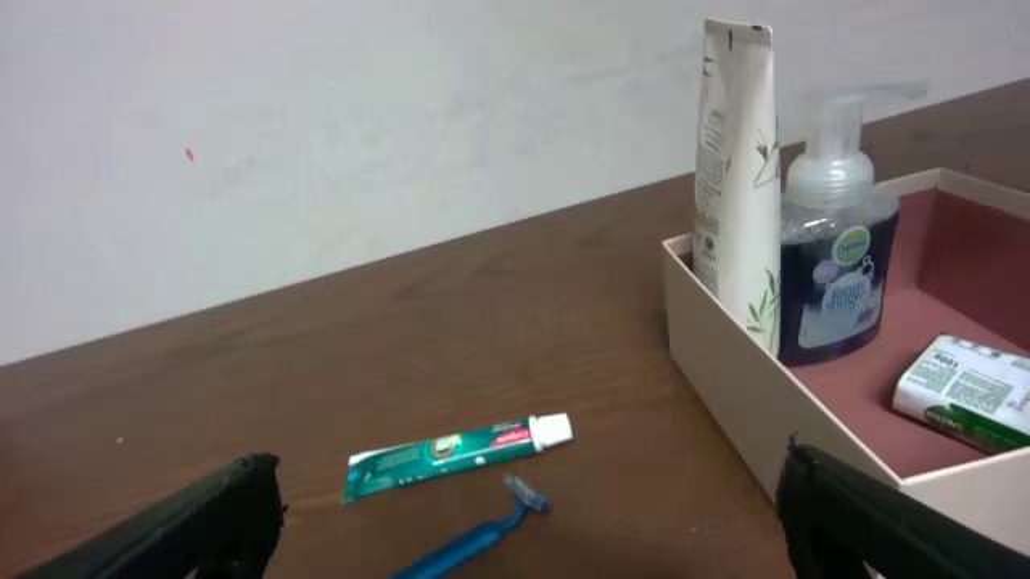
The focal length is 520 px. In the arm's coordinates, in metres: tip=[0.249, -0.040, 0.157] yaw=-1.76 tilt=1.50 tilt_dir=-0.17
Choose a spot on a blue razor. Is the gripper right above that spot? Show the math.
Blue razor: at (485, 533)
Where the gripper would land: below the image
Gap right in the image ≈ -0.049 m
Gap up in the image ≈ 0.108 m
Image right, in the arm's axes = (cos(yaw), sin(yaw)) = (cos(-1.76), sin(-1.76)) = (-0.188, -0.982)
Image up, in the arm's axes = (-sin(yaw), cos(yaw)) = (0.982, -0.188)
Move = gap right × image right + gap up × image up = -0.049 × (-0.188, -0.982) + 0.108 × (0.982, -0.188) = (0.115, 0.028) m
New position = tip + move = (0.249, -0.040) + (0.115, 0.028) = (0.364, -0.012) m
Length of the move = √(0.115² + 0.028²) = 0.118 m
Lined up (within 0.02 m)? 0.118 ≥ 0.02, so no
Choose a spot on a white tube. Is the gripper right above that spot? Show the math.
White tube: at (737, 145)
Where the gripper would land: below the image
Gap right in the image ≈ 0.099 m
Gap up in the image ≈ 0.172 m
Image right, in the arm's axes = (cos(yaw), sin(yaw)) = (cos(-1.76), sin(-1.76)) = (-0.188, -0.982)
Image up, in the arm's axes = (-sin(yaw), cos(yaw)) = (0.982, -0.188)
Move = gap right × image right + gap up × image up = 0.099 × (-0.188, -0.982) + 0.172 × (0.982, -0.188) = (0.150, -0.130) m
New position = tip + move = (0.249, -0.040) + (0.150, -0.130) = (0.399, -0.170) m
Length of the move = √(0.150² + (-0.130)²) = 0.198 m
Lined up (within 0.02 m)? 0.198 ≥ 0.02, so no
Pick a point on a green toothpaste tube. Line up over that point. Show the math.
Green toothpaste tube: at (383, 468)
Where the gripper would land: below the image
Gap right in the image ≈ -0.114 m
Gap up in the image ≈ 0.156 m
Image right, in the arm's axes = (cos(yaw), sin(yaw)) = (cos(-1.76), sin(-1.76)) = (-0.188, -0.982)
Image up, in the arm's axes = (-sin(yaw), cos(yaw)) = (0.982, -0.188)
Move = gap right × image right + gap up × image up = -0.114 × (-0.188, -0.982) + 0.156 × (0.982, -0.188) = (0.175, 0.083) m
New position = tip + move = (0.249, -0.040) + (0.175, 0.083) = (0.424, 0.043) m
Length of the move = √(0.175² + 0.083²) = 0.194 m
Lined up before moving (within 0.02 m)? 0.194 ≥ 0.02, so no
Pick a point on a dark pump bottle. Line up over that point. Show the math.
Dark pump bottle: at (839, 222)
Where the gripper would land: below the image
Gap right in the image ≈ 0.165 m
Gap up in the image ≈ 0.198 m
Image right, in the arm's axes = (cos(yaw), sin(yaw)) = (cos(-1.76), sin(-1.76)) = (-0.188, -0.982)
Image up, in the arm's axes = (-sin(yaw), cos(yaw)) = (0.982, -0.188)
Move = gap right × image right + gap up × image up = 0.165 × (-0.188, -0.982) + 0.198 × (0.982, -0.188) = (0.163, -0.199) m
New position = tip + move = (0.249, -0.040) + (0.163, -0.199) = (0.412, -0.239) m
Length of the move = √(0.163² + (-0.199)²) = 0.257 m
Lined up before moving (within 0.02 m)? 0.257 ≥ 0.02, so no
